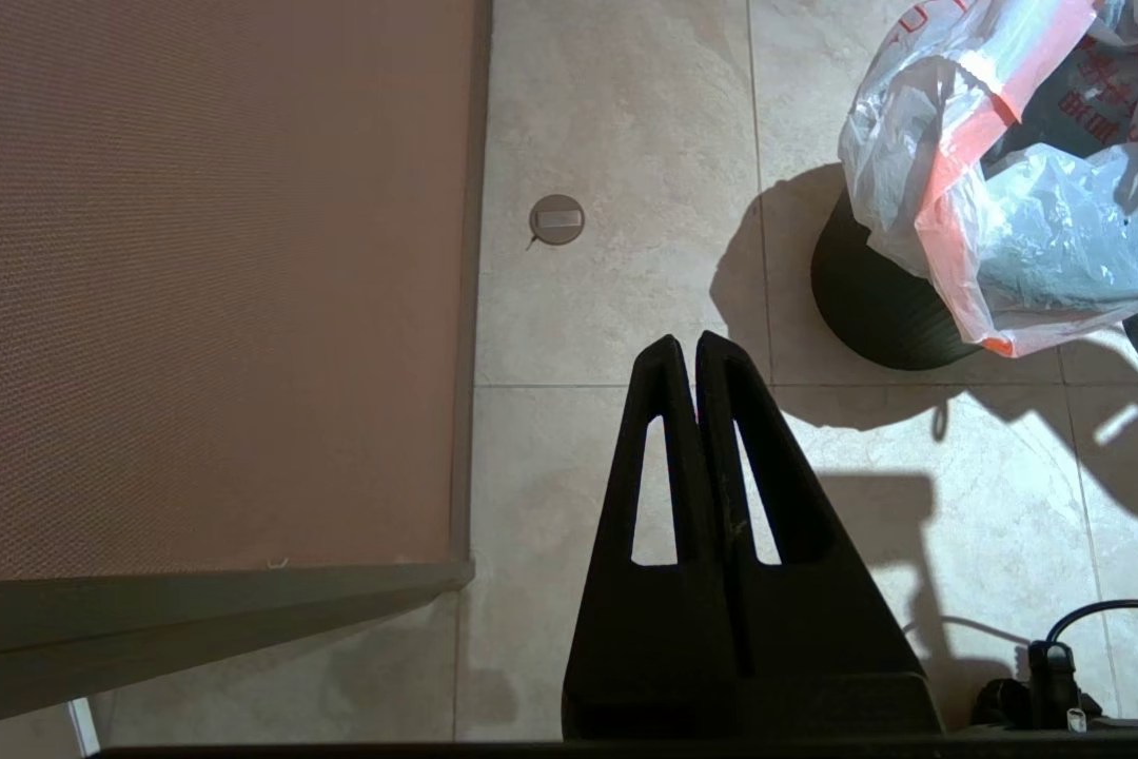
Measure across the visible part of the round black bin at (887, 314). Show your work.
Real span ≈ 17.6 cm
Edges: (820, 238), (935, 367)
Span in the image = √((935 - 820)² + (367 - 238)²) = 173 px
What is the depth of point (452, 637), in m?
0.631
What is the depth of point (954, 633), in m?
0.644
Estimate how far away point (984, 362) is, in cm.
73.1
